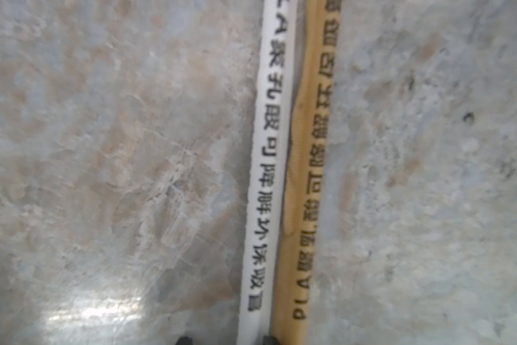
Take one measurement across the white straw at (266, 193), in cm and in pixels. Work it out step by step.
Physical size ≈ 1.1 cm
Edge pixels: (247, 192), (282, 195)
Apparent size = √((282 - 247)² + (195 - 192)²) = 35 px
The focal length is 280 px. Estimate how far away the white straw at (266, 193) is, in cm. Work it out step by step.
Depth = focal length × physical size / apparent size = 280 × 1.1 / 35 = 8.8 cm
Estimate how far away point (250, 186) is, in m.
0.086
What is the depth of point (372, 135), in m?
0.086
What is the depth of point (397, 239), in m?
0.093
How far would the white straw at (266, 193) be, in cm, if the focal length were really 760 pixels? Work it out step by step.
Depth = focal length × physical size / apparent size = 760 × 1.1 / 35 = 23.9 cm
